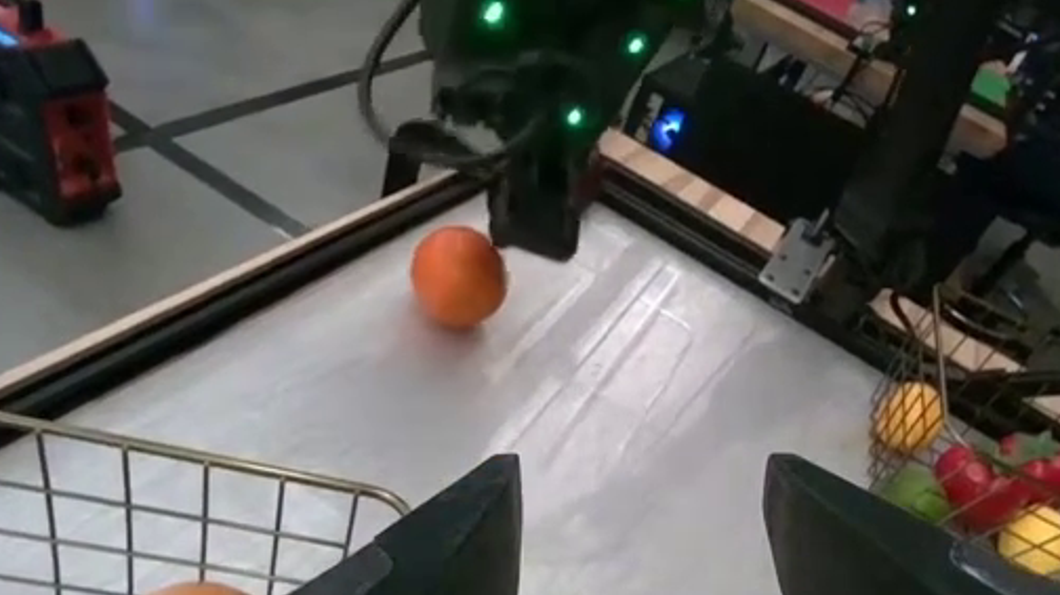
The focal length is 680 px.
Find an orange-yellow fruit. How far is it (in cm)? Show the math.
Position in the image: (459, 278)
Endpoints: (458, 228), (458, 329)
Size in pixels = 329 - 228 = 101 px
True size ≈ 7.5 cm
Depth = focal length × true size / size in pixels = 680 × 7.5 / 101 = 50.5 cm
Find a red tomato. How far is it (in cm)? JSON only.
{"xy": [987, 499], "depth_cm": 52.1}
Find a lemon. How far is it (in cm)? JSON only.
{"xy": [1040, 543], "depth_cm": 51.4}
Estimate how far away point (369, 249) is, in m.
0.56
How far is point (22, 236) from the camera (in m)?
1.52
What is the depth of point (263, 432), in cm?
41.1
